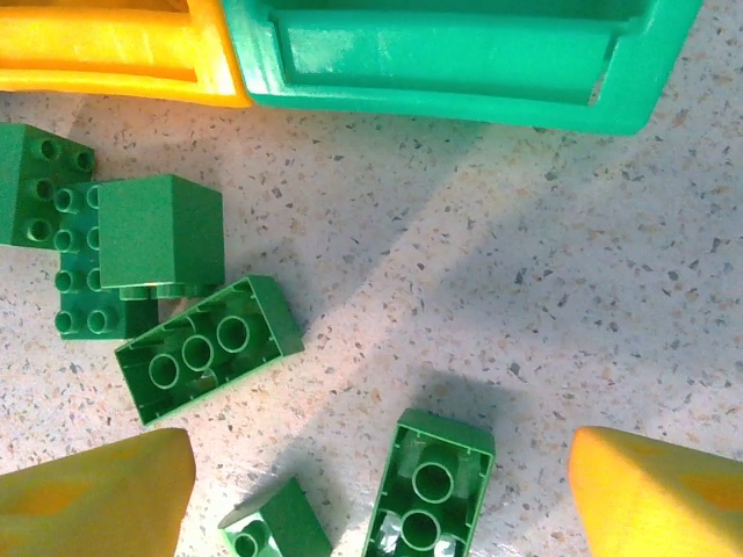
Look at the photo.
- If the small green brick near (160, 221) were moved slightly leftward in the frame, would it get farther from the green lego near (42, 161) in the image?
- No
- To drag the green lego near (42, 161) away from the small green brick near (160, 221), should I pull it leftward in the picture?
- Yes
